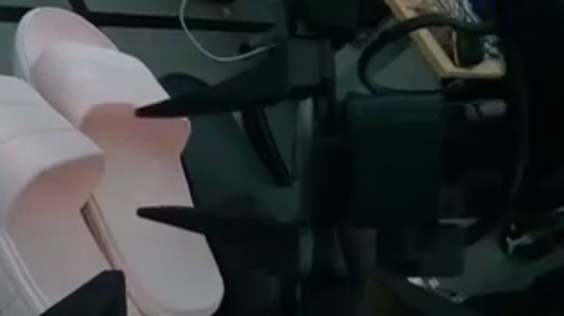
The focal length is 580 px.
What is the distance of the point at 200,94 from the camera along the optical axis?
0.936ft

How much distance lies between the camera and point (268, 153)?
514 mm

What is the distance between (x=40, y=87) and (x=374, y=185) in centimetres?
20.0

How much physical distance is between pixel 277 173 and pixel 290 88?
23.7 cm

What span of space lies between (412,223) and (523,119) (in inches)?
2.50

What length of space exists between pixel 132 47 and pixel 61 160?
1972 millimetres

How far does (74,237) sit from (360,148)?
0.166 m

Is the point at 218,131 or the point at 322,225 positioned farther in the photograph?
the point at 218,131

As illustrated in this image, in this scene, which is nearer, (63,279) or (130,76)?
(63,279)

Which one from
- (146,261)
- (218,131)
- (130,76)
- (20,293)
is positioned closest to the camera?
(20,293)

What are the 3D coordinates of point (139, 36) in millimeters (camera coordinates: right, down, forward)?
(-560, -473, 2254)

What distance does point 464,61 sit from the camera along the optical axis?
197.2cm

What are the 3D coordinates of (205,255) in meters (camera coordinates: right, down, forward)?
(-0.052, 0.066, 0.388)

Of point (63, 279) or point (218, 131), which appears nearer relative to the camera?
point (63, 279)

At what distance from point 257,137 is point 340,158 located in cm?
24.3

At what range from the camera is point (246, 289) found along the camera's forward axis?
1.265 ft

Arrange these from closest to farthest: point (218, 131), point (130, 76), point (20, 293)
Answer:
1. point (20, 293)
2. point (130, 76)
3. point (218, 131)

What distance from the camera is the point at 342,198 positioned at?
282mm

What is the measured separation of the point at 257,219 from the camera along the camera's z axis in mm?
288

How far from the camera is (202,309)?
0.357m

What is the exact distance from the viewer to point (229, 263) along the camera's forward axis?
39.2cm

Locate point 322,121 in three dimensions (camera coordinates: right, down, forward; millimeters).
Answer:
(18, -17, 286)

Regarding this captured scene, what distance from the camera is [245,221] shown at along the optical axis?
284mm
